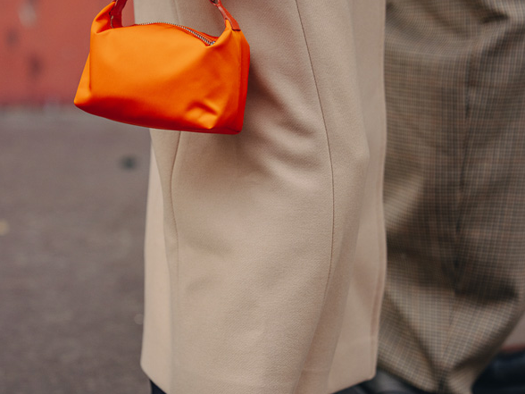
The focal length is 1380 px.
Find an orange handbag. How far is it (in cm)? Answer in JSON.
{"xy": [166, 71], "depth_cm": 151.8}
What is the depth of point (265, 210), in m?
1.623
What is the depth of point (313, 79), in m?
1.612
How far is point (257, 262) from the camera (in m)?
1.623
